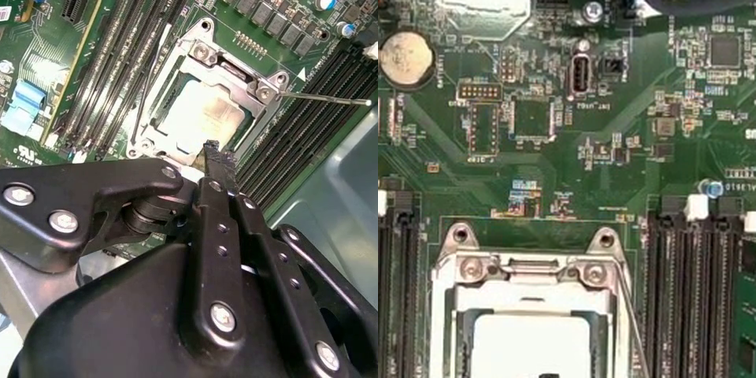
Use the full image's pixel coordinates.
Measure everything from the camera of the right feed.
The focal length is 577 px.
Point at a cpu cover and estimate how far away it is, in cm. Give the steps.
Position in the image: (524, 269)
Edges: (429, 341), (639, 329)
Size in pixels = √((639 - 429)² + (341 - 329)²) = 210 px
Physical size ≈ 7.9 cm
Distance = focal length · physical size / size in pixels = 577 · 7.9 / 210 = 21.7 cm
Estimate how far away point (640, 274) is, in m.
0.219
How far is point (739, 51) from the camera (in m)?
0.222
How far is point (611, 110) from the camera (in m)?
0.221
